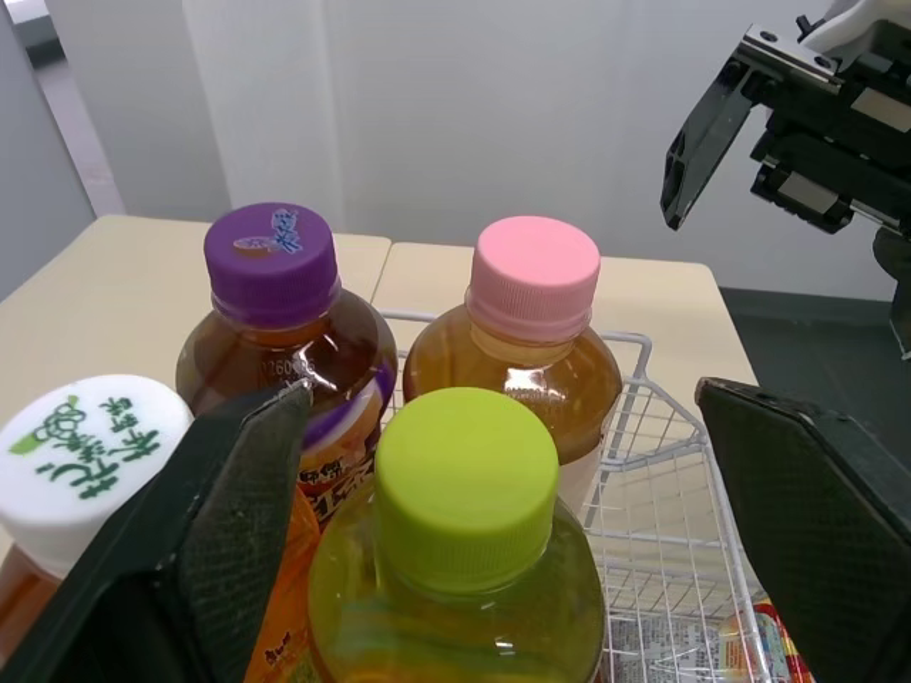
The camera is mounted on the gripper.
Would a ruler show the green cap as wider than 6 cm? (Y/N) -> N
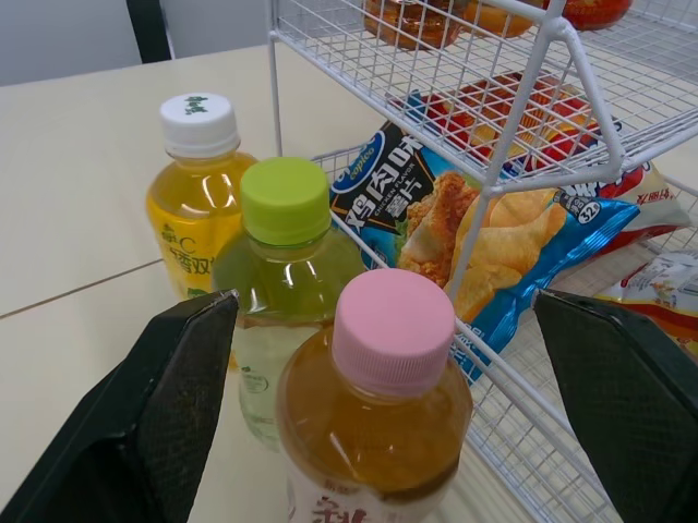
Would a ruler show the cap as wider than 6 cm? (Y/N) -> N
